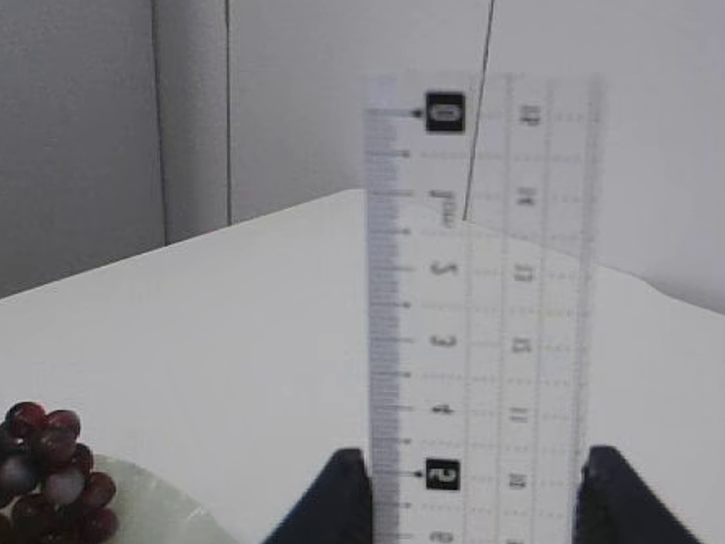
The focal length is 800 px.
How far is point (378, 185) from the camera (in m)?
0.103
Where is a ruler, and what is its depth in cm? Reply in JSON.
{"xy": [480, 301], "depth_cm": 10.5}
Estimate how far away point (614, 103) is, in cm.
84.5
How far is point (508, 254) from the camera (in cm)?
10.4
